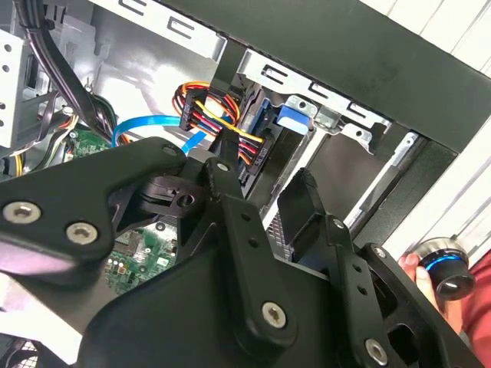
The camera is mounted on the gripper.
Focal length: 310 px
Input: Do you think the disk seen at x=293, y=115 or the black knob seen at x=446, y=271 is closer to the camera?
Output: the disk
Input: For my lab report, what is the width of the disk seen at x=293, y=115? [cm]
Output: ~1.1 centimeters
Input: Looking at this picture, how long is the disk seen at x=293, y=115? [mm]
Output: ~17 millimeters
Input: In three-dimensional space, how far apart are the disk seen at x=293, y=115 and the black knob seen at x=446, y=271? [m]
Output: ~0.340 meters
